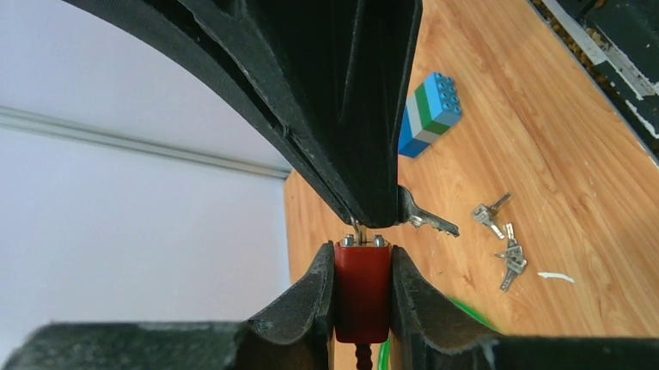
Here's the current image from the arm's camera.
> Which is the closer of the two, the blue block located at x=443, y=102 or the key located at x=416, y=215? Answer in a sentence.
The key is closer to the camera.
